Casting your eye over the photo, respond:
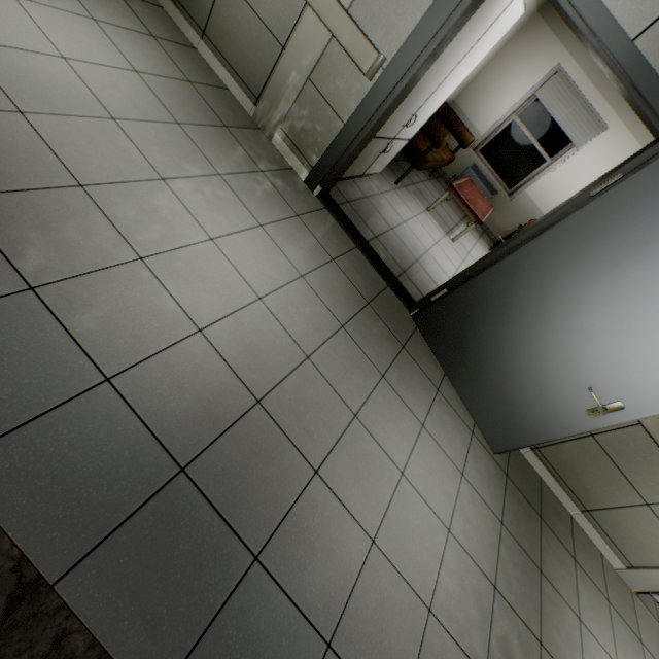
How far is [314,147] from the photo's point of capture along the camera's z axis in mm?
3115

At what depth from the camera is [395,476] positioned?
216 cm

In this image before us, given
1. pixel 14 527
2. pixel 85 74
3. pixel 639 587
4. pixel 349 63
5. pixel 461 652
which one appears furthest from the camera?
pixel 639 587

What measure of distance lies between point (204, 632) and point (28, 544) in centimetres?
68

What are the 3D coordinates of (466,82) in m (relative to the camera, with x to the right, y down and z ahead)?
(2.53, -4.54, 6.06)

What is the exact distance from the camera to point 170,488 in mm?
1361

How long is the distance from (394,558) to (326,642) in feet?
1.86

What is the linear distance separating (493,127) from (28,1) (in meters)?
6.83

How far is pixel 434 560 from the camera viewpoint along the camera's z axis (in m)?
2.02

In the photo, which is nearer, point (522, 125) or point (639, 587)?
point (639, 587)

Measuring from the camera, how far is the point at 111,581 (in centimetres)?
113

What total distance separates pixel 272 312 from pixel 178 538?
4.28 feet

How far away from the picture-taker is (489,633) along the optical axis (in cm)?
201

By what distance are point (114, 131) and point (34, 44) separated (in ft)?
2.22

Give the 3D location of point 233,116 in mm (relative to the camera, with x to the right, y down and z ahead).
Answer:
(-895, -1978, 3064)

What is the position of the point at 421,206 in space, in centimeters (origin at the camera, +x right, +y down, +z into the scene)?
(147, -197, 527)

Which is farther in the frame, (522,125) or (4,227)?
(522,125)

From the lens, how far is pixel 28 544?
1.05 metres

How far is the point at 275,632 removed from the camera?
1345 mm

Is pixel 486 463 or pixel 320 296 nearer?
pixel 320 296

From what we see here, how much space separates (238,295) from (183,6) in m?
3.18

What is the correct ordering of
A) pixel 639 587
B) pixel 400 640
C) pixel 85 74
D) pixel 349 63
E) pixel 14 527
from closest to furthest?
pixel 14 527 < pixel 400 640 < pixel 85 74 < pixel 349 63 < pixel 639 587

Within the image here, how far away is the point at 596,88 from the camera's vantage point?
547cm
